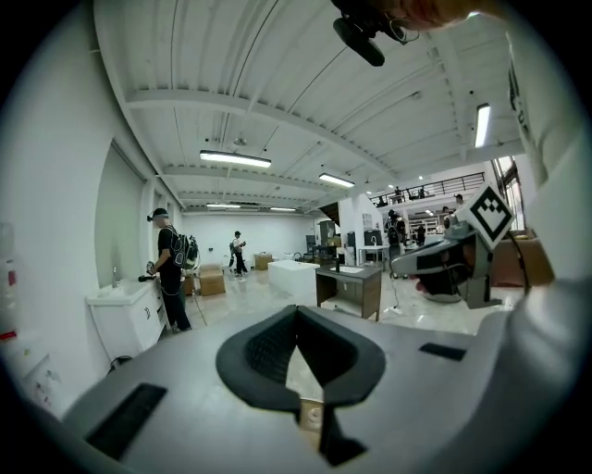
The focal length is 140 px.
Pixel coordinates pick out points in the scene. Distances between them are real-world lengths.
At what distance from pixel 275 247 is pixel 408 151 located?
17.825ft

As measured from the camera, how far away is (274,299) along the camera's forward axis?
2.88 m

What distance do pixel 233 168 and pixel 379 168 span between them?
3.55 m

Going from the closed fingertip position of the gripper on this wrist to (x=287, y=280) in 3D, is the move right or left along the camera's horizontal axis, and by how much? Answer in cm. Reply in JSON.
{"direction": "left", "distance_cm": 21.5}

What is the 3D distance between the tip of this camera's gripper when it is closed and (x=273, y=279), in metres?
4.08

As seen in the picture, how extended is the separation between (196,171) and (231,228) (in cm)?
290.7

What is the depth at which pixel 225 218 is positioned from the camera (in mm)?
5173

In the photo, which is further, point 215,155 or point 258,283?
point 258,283

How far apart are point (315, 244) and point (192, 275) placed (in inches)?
183.86

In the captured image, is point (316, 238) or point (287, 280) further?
point (316, 238)

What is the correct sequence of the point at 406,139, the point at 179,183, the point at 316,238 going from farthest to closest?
the point at 316,238 → the point at 179,183 → the point at 406,139

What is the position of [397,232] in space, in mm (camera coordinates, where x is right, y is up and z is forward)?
(2629, 106, 3153)

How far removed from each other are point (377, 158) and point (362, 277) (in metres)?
2.97

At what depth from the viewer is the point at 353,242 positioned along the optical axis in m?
5.27

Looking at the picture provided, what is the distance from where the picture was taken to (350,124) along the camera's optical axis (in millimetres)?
1800

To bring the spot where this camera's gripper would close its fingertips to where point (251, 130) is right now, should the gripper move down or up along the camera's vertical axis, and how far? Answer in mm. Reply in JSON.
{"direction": "up", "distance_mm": 1751}

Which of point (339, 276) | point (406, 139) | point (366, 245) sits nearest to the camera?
point (339, 276)

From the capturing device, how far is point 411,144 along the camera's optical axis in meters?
2.10

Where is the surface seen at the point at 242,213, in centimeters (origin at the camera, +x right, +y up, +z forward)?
(-213.6, 95.0, 537.6)

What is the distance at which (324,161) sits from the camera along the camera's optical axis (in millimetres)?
3025

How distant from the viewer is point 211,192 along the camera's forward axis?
13.874 ft

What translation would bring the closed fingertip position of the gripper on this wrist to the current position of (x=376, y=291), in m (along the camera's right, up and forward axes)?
(1.052, -0.657, 1.498)

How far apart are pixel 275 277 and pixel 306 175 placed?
118.92 inches

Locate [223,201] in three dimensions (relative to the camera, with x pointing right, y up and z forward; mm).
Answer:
(-2653, 1305, 4696)

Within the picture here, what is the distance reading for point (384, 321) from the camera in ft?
5.29

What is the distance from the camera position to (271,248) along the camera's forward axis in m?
5.79

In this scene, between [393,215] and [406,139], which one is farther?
[393,215]
